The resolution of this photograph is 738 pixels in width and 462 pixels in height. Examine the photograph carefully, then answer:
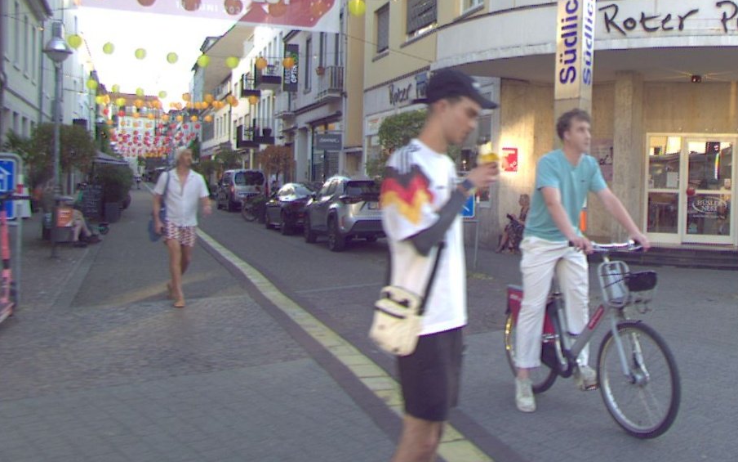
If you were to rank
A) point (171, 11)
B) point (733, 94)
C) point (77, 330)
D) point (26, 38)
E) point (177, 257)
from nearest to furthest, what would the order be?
point (77, 330) → point (177, 257) → point (733, 94) → point (171, 11) → point (26, 38)

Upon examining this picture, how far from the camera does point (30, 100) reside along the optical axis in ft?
112

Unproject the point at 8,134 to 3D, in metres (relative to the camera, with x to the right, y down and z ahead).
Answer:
(-10.74, -2.83, 25.46)

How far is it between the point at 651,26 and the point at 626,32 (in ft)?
1.29

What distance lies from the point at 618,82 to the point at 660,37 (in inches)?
101

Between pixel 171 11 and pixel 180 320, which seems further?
pixel 171 11

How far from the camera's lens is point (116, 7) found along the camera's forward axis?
18125 millimetres

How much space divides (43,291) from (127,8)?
10.1 meters

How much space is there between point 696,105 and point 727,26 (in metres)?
3.98

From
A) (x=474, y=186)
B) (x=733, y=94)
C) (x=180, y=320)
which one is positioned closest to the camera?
(x=474, y=186)

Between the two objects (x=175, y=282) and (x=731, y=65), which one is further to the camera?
(x=731, y=65)

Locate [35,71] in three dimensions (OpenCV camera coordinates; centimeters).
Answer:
(-1406, -656, 3582)

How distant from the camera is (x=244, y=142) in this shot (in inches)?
2089

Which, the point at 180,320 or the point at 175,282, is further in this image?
the point at 175,282

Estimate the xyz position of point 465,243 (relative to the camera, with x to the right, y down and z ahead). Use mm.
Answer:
(366, 44, 2994)

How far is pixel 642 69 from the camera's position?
15.1 meters

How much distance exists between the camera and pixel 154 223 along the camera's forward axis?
9.45m

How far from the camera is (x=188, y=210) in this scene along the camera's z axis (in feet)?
31.2

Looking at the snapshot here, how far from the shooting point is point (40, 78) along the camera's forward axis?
1496 inches

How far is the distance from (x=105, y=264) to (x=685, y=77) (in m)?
11.5

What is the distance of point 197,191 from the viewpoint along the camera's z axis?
968cm

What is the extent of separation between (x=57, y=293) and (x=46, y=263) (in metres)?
3.42

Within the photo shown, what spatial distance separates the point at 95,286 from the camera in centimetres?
1016
